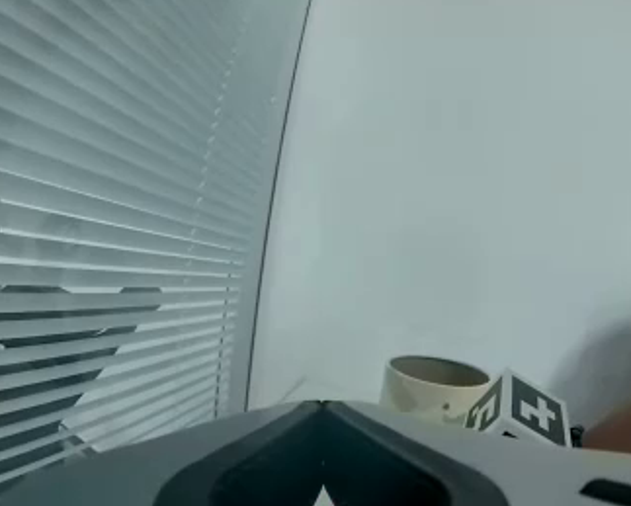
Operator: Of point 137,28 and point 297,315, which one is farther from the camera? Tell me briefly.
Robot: That would be point 297,315.
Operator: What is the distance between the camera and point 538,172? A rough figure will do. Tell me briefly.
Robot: It's 649 mm away.
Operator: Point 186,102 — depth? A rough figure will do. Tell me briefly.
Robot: 360 mm or so.
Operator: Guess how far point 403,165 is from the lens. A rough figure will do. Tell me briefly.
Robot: Point 403,165 sits about 730 mm away.
